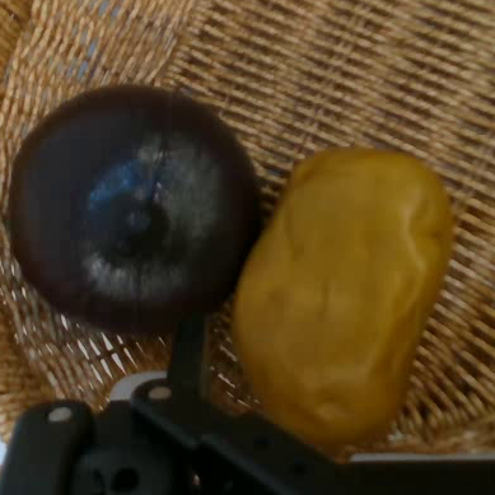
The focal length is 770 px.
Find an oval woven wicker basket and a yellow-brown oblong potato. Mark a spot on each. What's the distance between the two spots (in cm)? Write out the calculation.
Oval woven wicker basket: at (488, 20), depth ≈ 26.5 cm
Yellow-brown oblong potato: at (340, 289), depth ≈ 22.1 cm
Difference in the image plane ≈ 10.4 cm
Depth difference = 26.5 - 22.1 = 4.4 cm
Total distance = √(difference in the image plane² + depth difference²) = √(10.4² + 4.4²) = 11.3 cm
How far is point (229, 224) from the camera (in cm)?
23.3
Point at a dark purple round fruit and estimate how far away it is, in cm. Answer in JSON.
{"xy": [130, 208], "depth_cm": 22.3}
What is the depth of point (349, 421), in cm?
22.2
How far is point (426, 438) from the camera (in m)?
0.255
